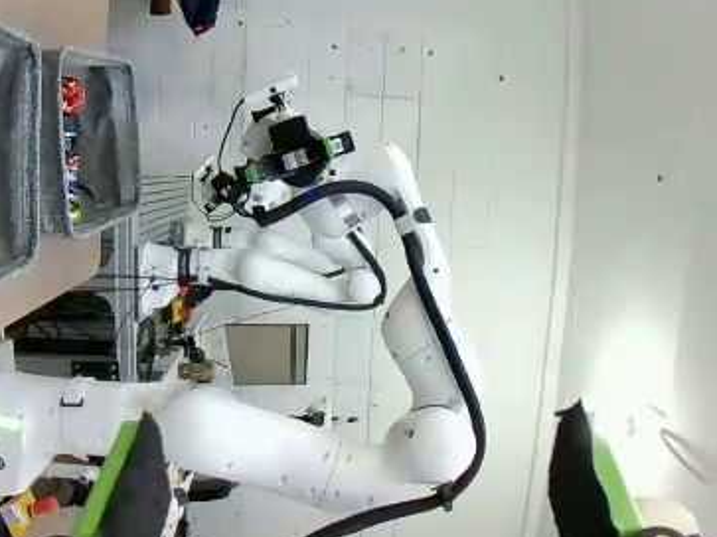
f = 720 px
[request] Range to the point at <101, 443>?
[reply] 92.9 centimeters
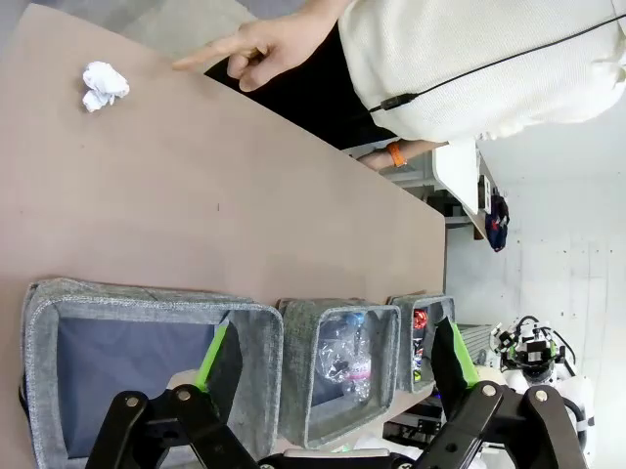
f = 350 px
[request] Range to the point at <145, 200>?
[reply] 38.6 centimeters
